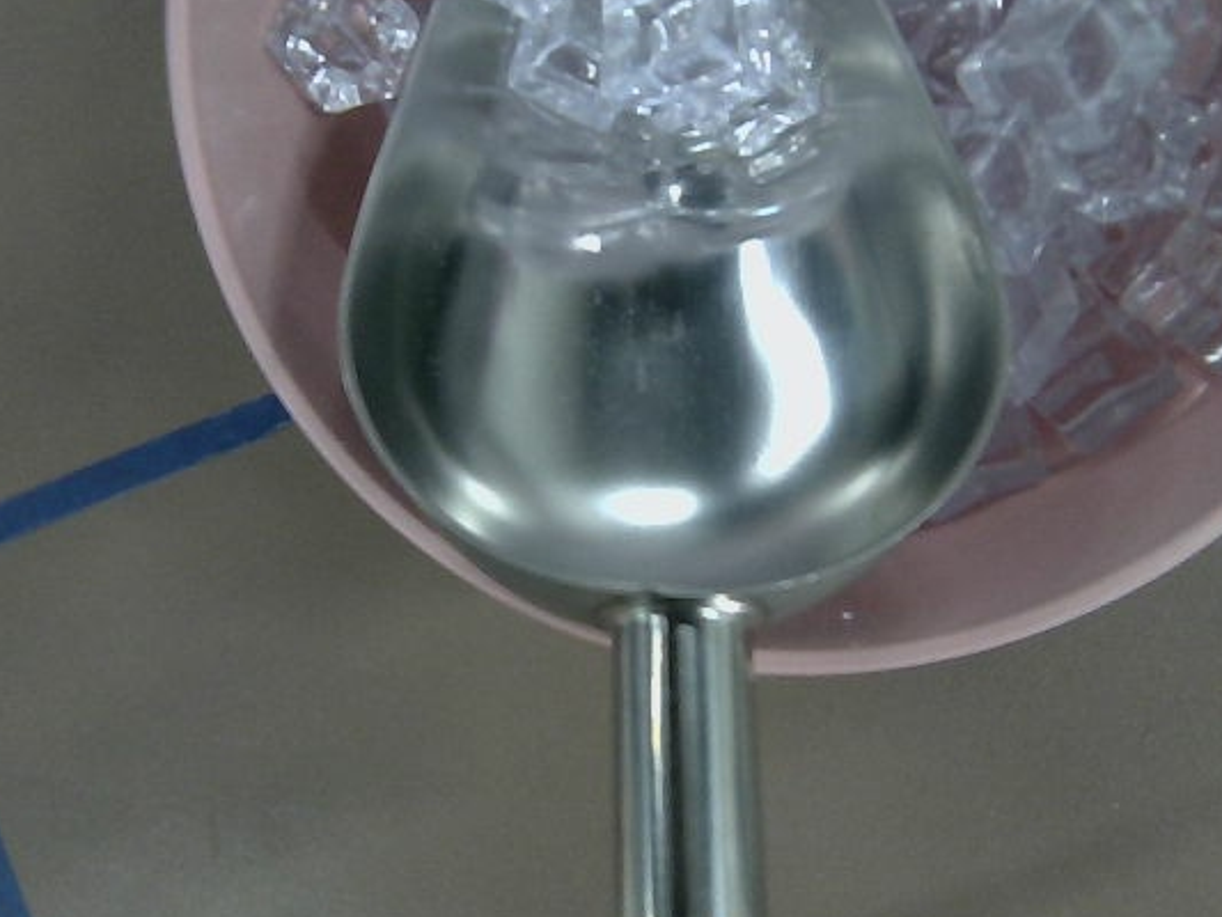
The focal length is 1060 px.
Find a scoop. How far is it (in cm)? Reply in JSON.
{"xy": [670, 441], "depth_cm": 14.7}
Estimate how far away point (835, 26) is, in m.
0.182
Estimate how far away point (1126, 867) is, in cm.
24.9
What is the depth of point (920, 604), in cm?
16.9
